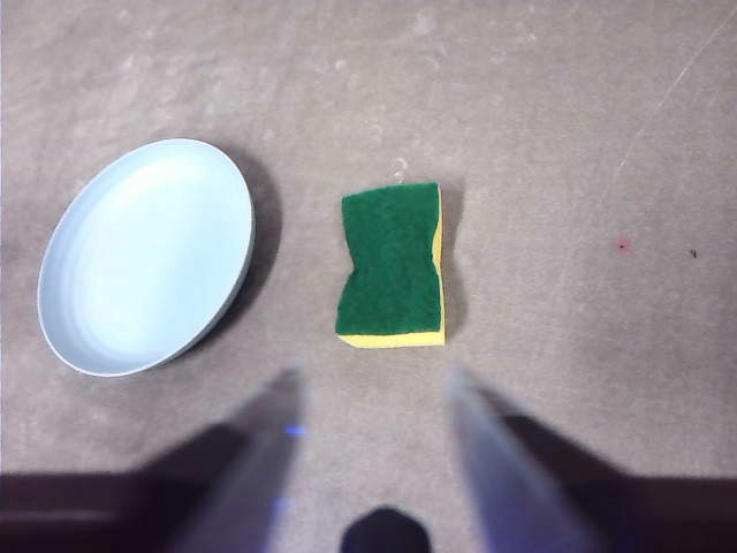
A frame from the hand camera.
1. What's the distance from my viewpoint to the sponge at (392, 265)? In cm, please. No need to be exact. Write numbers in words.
thirty-two centimetres
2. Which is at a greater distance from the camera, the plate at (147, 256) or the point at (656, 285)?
the plate at (147, 256)
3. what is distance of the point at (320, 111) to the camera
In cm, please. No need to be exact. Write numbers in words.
forty-three centimetres
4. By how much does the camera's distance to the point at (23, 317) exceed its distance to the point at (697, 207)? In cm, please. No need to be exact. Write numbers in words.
sixteen centimetres
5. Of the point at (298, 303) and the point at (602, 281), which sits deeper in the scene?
the point at (298, 303)
